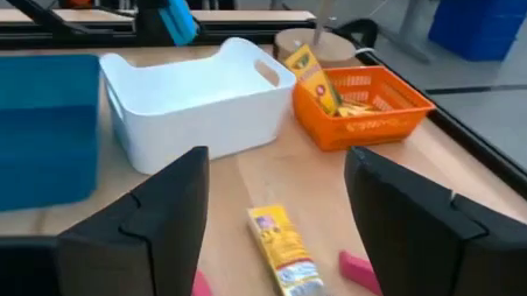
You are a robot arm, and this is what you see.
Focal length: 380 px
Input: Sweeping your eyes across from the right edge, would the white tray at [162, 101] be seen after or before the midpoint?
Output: After.
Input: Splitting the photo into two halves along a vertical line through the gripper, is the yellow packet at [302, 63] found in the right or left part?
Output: Right.
